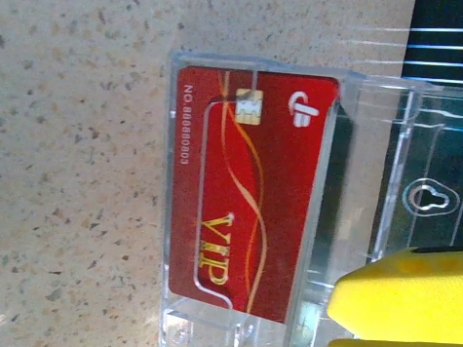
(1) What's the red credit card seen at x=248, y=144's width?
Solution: 51 millimeters
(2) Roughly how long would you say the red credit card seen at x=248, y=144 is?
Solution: 89 millimeters
